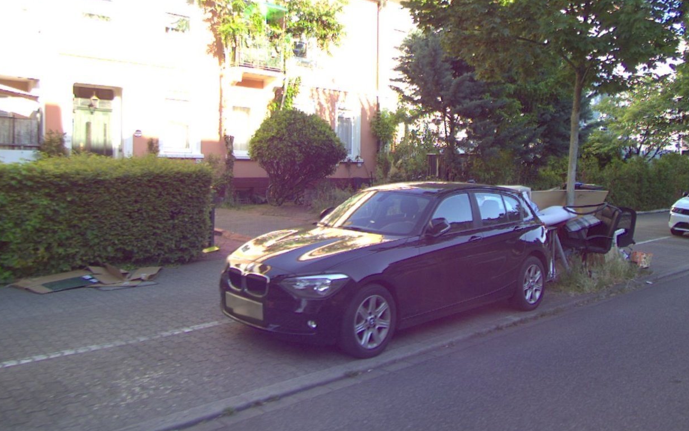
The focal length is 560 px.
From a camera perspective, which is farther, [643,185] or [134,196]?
[643,185]

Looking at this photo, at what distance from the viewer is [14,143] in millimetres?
12649

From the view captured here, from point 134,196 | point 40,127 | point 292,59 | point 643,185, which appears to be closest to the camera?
point 134,196

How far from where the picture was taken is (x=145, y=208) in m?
8.19

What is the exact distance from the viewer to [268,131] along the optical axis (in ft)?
50.5

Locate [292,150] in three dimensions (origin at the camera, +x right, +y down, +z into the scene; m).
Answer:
(-1.44, -1.70, 15.15)

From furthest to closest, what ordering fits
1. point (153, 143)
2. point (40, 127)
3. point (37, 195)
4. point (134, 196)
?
point (153, 143)
point (40, 127)
point (134, 196)
point (37, 195)

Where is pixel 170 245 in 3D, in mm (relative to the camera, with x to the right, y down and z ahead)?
(-2736, 462, 8678)

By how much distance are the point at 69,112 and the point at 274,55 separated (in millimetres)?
6559

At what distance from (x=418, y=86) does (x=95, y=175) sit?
8.68 m

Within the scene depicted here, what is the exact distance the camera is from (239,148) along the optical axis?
60.3 ft

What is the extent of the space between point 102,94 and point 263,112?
5174 millimetres

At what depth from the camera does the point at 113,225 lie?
7.93 m

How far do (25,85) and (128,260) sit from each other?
26.7ft

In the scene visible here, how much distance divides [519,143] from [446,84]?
230 centimetres

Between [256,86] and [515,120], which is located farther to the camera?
[256,86]

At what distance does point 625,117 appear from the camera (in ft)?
93.7

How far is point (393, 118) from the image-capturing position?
21.1 metres

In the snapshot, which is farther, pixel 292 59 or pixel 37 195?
pixel 292 59

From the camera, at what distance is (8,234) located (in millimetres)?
6963

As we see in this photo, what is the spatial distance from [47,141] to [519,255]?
1192 centimetres

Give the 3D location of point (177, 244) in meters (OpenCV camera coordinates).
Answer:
(-2.68, 0.44, 8.80)

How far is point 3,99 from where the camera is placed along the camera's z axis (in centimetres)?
1337
